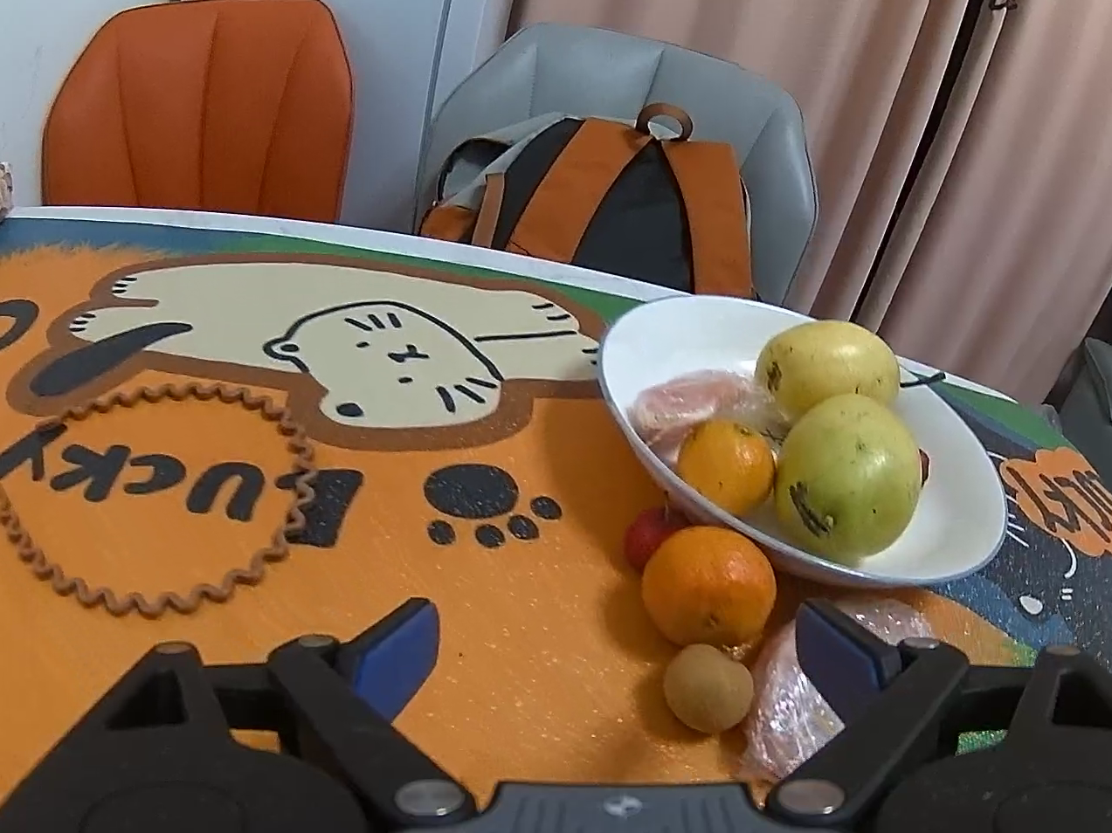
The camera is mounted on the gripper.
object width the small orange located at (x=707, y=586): 4.3 cm
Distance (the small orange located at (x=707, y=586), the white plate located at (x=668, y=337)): 16.0 cm
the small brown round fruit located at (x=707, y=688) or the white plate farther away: the white plate
